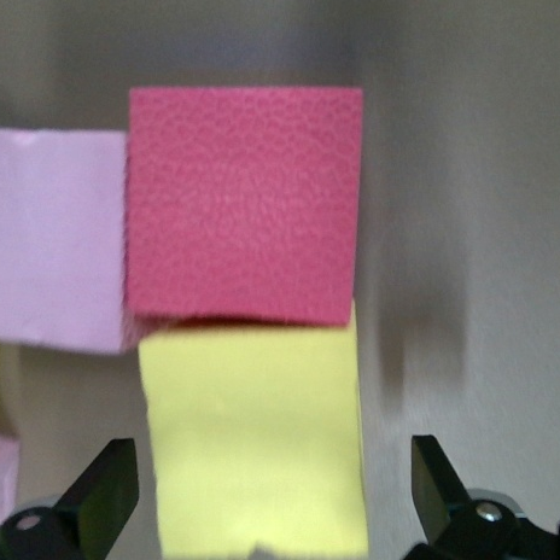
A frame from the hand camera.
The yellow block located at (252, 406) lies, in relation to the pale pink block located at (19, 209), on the right side of it in the image.
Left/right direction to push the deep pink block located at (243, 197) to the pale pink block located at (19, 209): left.
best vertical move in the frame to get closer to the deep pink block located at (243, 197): up
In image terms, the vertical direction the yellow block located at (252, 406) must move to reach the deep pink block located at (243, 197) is up.
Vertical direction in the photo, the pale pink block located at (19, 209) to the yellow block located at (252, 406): down.
